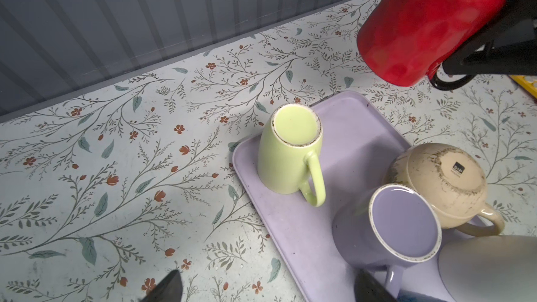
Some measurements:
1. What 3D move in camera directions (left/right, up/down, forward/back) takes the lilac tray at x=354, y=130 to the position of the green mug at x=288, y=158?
5.0 inches to the left, 1.9 inches down, 5.0 inches back.
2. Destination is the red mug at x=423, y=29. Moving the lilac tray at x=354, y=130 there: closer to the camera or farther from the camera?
Closer.
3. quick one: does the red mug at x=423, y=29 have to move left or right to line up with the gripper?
Left.
